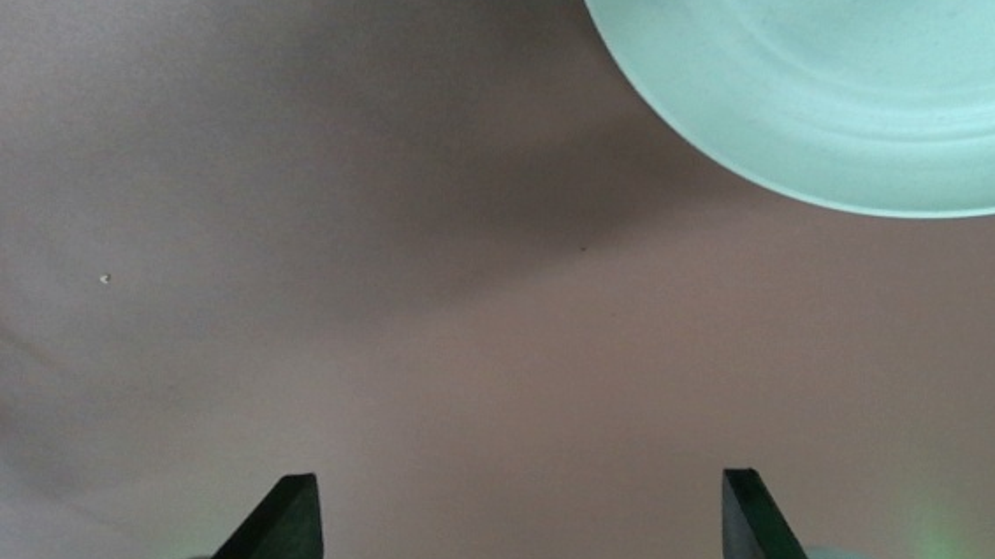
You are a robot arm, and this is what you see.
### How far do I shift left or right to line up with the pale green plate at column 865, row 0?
It comes to 10.1 centimetres right.

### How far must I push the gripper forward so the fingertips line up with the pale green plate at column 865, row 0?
That'd be 5.3 centimetres.

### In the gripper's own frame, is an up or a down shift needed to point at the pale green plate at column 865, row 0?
It's up in the gripper's frame.

